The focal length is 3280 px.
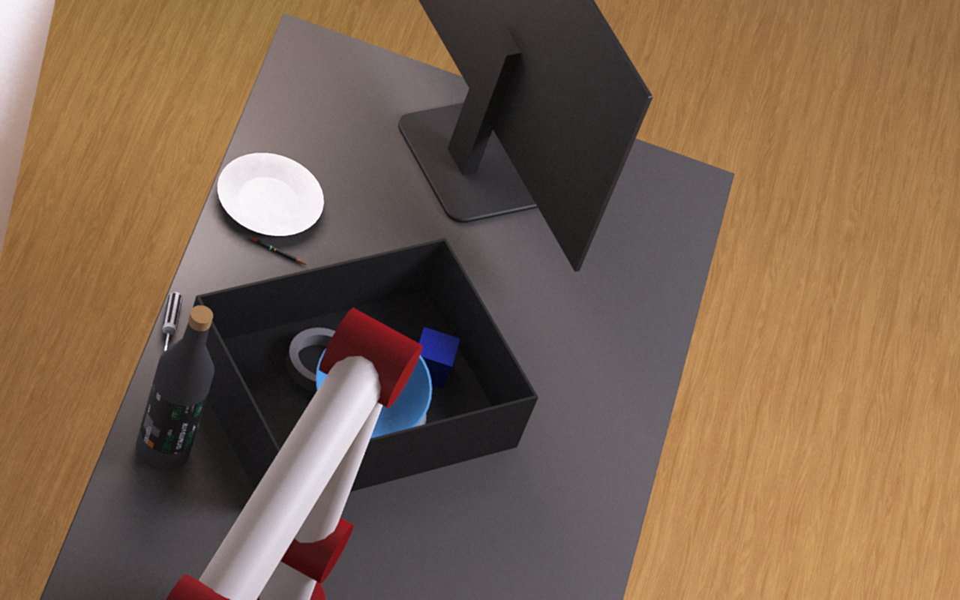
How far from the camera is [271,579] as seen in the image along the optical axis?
4.331m

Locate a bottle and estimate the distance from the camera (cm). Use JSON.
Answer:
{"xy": [177, 397], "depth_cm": 439.3}

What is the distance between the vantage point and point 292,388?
4661 millimetres

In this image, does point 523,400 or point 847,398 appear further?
point 847,398

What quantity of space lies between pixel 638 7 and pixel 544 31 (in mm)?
2024

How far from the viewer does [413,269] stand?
4775mm

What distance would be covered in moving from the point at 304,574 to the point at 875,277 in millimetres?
2374

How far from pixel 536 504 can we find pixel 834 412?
1.634 meters

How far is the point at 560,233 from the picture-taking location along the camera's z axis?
480.8 centimetres

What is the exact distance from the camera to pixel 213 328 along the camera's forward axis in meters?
4.543

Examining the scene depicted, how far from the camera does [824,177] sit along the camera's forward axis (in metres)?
6.553

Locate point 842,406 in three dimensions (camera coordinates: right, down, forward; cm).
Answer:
(68.3, 20.1, 618.0)

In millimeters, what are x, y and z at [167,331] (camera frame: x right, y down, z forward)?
(-444, 44, 4660)

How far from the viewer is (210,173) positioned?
6158 millimetres

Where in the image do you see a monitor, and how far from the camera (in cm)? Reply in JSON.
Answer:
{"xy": [530, 115], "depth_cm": 481.8}

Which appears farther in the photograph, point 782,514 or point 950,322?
point 950,322

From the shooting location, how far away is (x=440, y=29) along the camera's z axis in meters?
5.020

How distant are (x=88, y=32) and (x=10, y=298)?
0.688 meters
